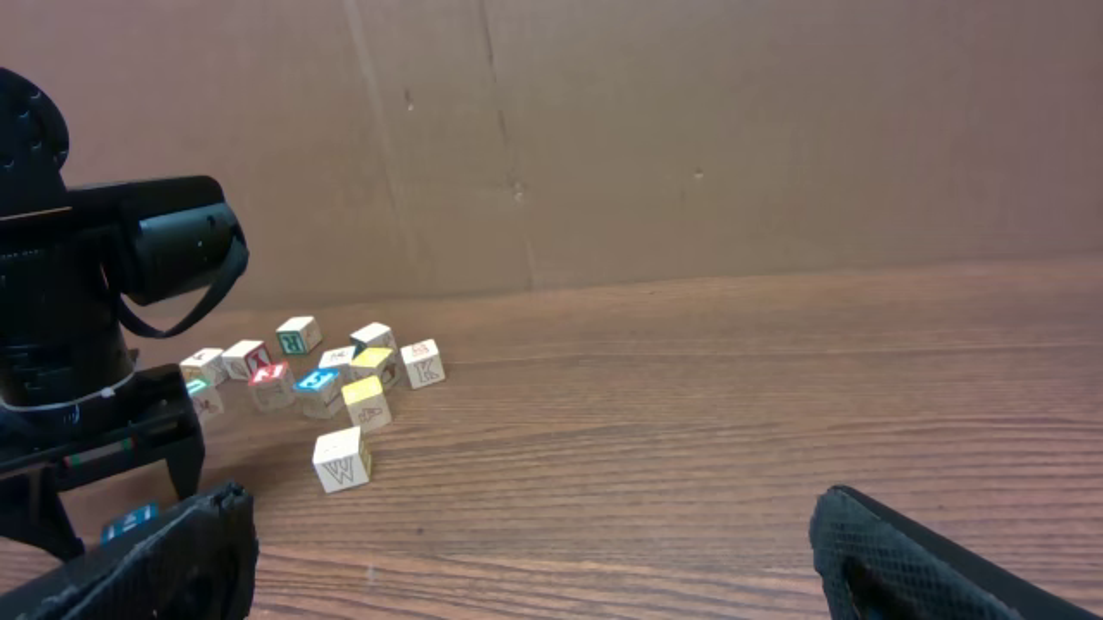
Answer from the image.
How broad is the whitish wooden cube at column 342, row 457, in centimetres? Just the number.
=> 3.4
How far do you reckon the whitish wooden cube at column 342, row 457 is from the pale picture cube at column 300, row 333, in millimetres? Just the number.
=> 250
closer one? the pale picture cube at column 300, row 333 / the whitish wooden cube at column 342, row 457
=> whitish wooden cube
